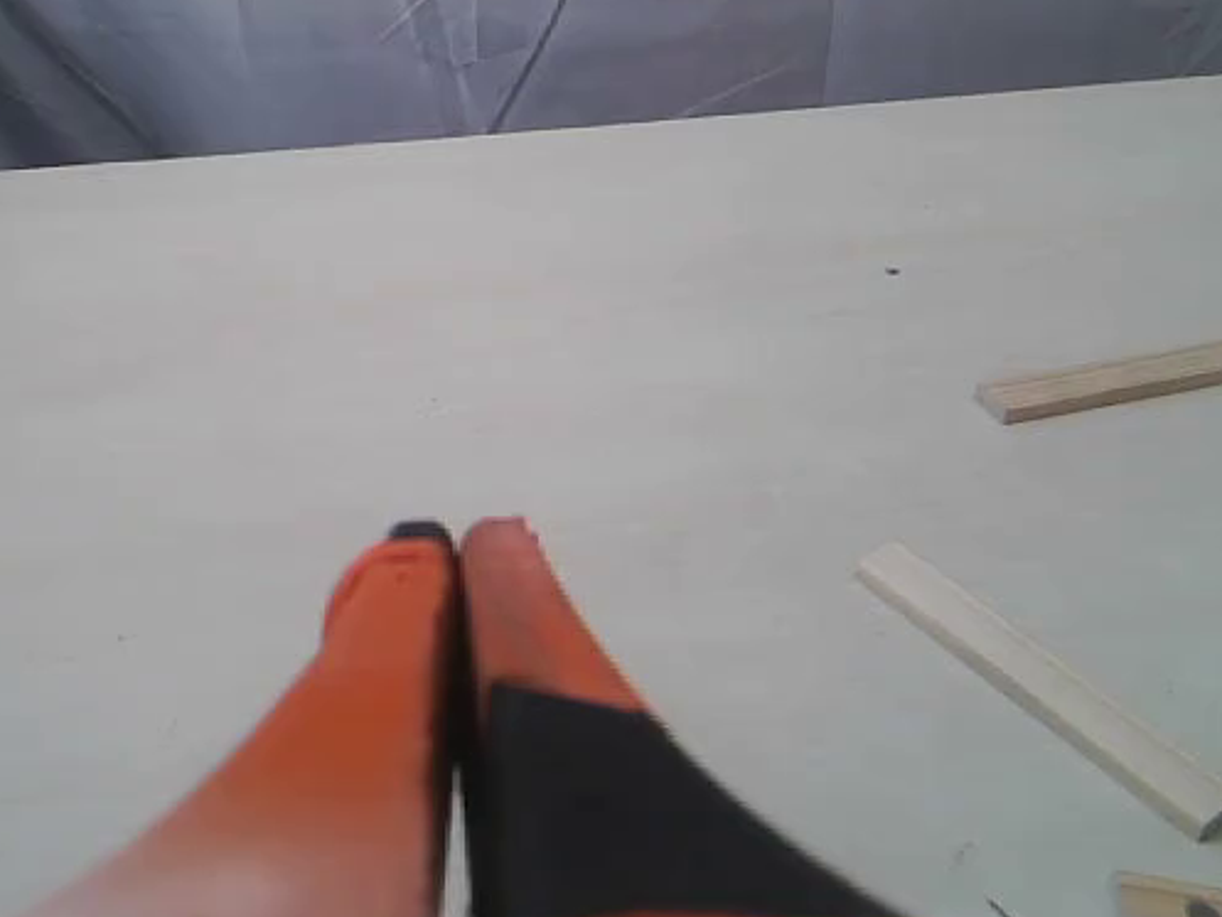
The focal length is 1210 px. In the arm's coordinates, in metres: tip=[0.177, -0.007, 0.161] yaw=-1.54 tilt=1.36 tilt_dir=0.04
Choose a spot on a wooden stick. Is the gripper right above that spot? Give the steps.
Wooden stick: at (1144, 763)
Going straight down, the gripper lands: below the picture
Gap right in the picture ~ 0.177 m
Gap up in the picture ~ 0.118 m
Picture right, in the arm's axes = (cos(yaw), sin(yaw)) = (cos(-1.54), sin(-1.54)) = (0.031, -1.000)
Picture up, in the arm's axes = (-sin(yaw), cos(yaw)) = (1.000, 0.031)
Move = gap right * picture right + gap up * picture up = 0.177 * (0.031, -1.000) + 0.118 * (1.000, 0.031) = (0.123, -0.173) m
Target = tip + move = (0.177, -0.007) + (0.123, -0.173) = (0.300, -0.180) m
Length of the move = sqrt(0.123**2 + (-0.173)**2) = 0.212 m
Lined up (within 0.02 m)? 0.212 >= 0.02, so no
